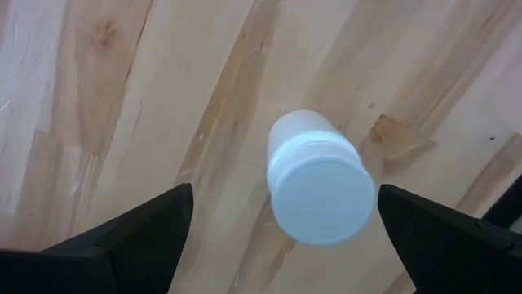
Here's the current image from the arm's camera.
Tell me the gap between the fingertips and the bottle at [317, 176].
About 2 cm
